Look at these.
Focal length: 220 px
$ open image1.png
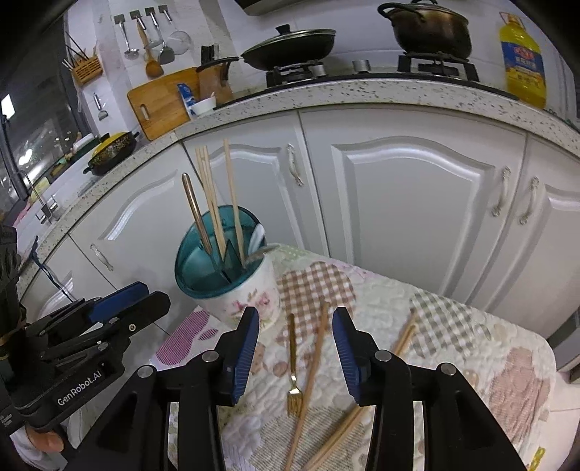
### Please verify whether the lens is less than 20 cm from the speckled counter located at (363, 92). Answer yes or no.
No.

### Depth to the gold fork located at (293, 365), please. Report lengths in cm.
25.2 cm.

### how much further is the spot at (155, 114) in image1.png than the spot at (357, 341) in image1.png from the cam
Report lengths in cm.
59.2 cm.

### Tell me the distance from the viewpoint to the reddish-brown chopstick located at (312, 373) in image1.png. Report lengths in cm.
23.8 cm.

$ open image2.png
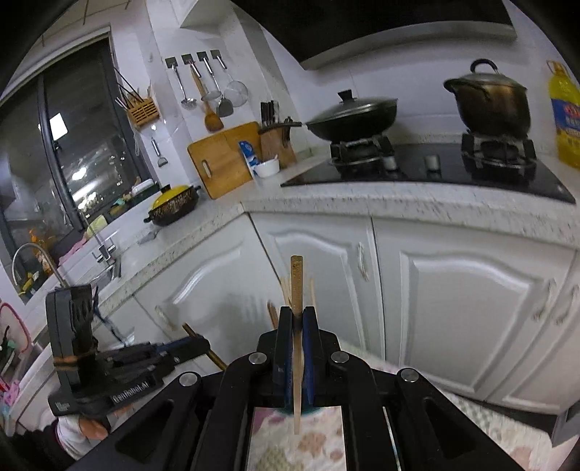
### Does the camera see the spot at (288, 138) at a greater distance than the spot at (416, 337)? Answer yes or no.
Yes.

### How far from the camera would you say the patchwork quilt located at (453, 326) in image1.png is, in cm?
22.3 cm.

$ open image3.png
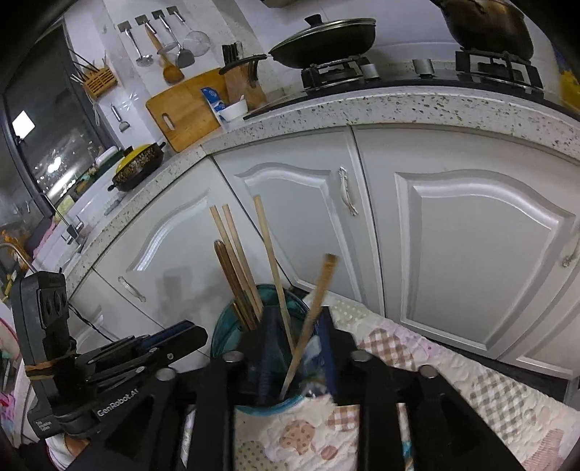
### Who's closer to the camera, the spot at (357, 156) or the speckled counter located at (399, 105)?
The speckled counter located at (399, 105).

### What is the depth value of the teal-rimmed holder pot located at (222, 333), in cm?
22.3 cm.

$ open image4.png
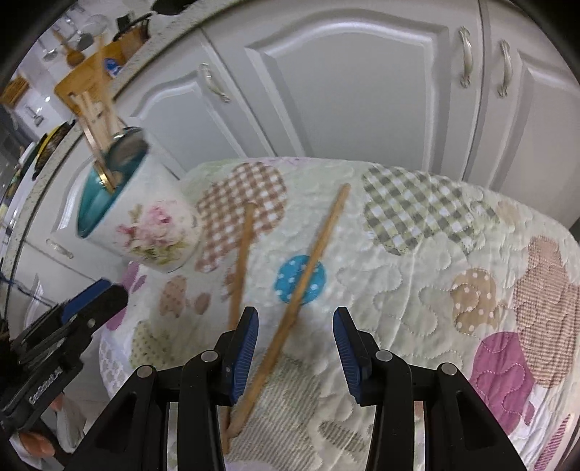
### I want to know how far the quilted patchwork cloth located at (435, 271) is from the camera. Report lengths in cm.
14.0 cm.

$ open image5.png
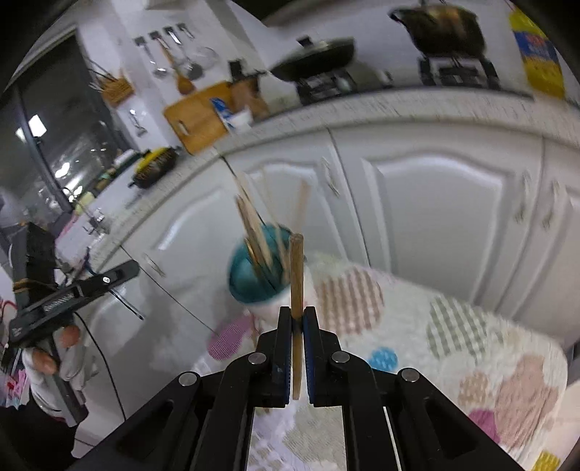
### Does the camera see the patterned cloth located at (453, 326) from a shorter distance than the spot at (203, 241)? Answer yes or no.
Yes.

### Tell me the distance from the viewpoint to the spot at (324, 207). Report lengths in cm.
62.5 cm.

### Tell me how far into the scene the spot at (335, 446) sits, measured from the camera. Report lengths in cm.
20.1 cm.

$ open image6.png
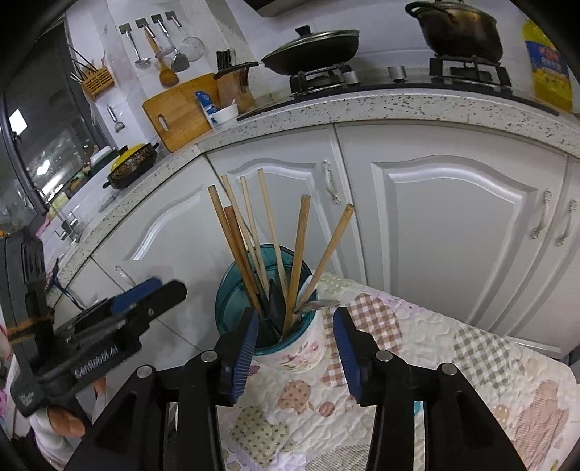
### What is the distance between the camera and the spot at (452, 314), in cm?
51.6 cm.

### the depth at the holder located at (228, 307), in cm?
25.9 cm.

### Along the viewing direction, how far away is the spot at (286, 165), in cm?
49.3 cm.

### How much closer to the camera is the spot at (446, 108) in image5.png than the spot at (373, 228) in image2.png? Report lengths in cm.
22.3 cm.

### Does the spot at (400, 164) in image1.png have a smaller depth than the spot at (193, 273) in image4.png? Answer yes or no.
No.

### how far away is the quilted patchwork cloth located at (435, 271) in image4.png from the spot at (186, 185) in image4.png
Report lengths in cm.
33.7 cm.

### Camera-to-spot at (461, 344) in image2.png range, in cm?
42.3 cm.

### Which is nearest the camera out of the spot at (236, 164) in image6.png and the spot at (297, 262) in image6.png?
The spot at (297, 262) in image6.png.

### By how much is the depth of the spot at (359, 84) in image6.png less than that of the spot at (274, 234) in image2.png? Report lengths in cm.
37.6 cm.

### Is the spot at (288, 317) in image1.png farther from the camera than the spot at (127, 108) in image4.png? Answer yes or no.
No.

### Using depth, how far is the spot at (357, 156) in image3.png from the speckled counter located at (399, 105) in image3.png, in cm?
13.1 cm.

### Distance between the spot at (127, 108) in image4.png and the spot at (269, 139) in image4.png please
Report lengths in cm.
45.9 cm.

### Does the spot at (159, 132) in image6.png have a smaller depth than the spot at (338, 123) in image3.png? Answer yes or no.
No.

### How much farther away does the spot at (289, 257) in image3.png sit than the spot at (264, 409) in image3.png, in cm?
64.9 cm.

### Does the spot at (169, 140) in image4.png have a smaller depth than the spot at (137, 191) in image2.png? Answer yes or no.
Yes.

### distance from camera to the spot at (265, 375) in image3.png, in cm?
7.3 cm.

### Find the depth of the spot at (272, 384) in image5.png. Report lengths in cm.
6.9 cm.

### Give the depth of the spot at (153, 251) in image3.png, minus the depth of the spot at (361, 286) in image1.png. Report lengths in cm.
22.3 cm.

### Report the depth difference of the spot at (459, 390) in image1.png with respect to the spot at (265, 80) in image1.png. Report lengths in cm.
-77.9 cm.

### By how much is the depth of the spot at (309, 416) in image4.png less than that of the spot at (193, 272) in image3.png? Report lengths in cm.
51.8 cm.

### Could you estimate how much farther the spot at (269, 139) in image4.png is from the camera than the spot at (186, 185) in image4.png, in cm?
16.3 cm.

